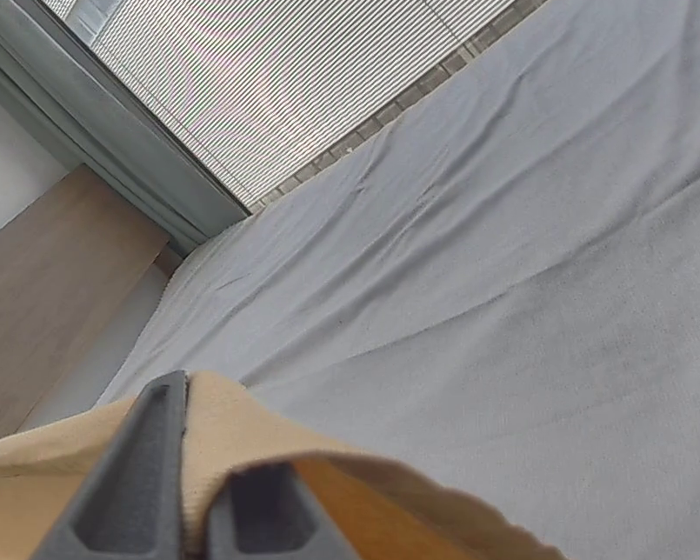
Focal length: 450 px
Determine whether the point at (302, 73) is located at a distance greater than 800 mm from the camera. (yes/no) Yes.
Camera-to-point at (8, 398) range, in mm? 861 mm.
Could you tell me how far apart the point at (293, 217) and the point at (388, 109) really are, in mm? 402 mm.
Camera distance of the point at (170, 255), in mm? 1418 mm.
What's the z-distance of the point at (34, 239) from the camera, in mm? 1037 mm.
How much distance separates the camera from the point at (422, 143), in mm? 843 mm.
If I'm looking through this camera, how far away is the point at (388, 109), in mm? 1167 mm.
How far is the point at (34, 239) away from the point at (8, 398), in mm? 445 mm.
